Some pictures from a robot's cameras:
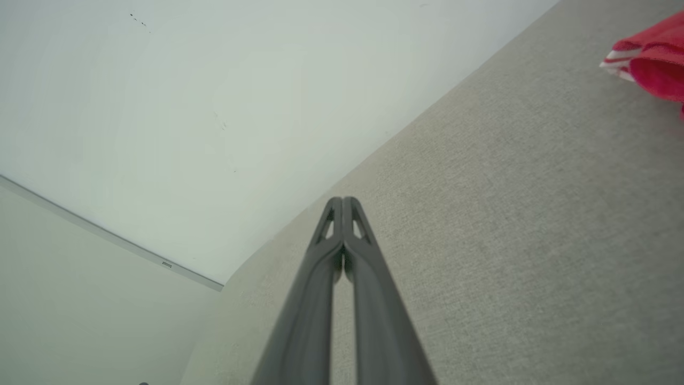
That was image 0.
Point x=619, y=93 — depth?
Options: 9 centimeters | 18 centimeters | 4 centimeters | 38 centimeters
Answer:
18 centimeters
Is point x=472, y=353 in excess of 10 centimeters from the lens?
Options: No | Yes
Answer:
Yes
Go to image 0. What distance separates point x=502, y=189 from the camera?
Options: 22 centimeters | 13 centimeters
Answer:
22 centimeters
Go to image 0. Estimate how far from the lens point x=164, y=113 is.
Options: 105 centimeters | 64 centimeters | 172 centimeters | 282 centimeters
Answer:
64 centimeters
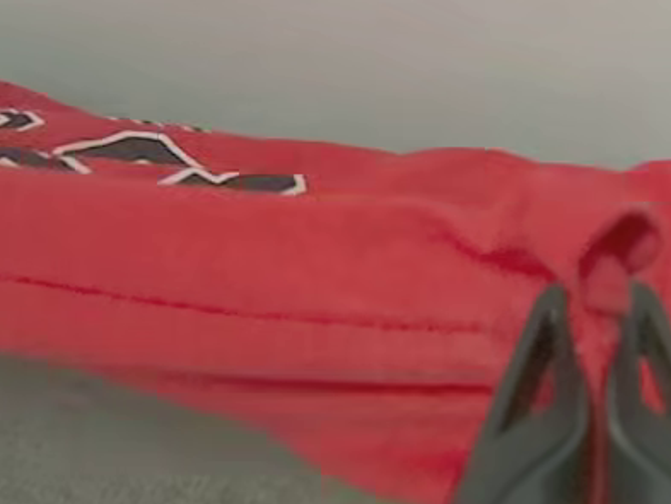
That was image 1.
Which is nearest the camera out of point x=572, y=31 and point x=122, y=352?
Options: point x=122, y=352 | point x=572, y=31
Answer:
point x=122, y=352
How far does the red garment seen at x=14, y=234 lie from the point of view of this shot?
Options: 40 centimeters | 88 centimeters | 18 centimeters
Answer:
18 centimeters
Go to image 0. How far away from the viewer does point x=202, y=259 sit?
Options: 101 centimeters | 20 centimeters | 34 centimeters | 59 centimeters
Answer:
101 centimeters
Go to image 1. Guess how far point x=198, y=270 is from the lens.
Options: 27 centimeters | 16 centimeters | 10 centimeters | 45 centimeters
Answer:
16 centimeters
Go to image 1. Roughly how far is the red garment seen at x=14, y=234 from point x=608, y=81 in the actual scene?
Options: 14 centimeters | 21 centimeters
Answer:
21 centimeters
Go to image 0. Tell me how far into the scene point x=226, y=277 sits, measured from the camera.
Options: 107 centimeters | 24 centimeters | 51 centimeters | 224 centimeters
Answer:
107 centimeters
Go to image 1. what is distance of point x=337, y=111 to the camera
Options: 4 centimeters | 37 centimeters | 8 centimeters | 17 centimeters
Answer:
37 centimeters
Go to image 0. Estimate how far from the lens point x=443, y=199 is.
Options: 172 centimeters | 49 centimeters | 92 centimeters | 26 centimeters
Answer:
26 centimeters
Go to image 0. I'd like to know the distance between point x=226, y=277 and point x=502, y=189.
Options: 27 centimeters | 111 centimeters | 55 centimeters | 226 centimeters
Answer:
111 centimeters
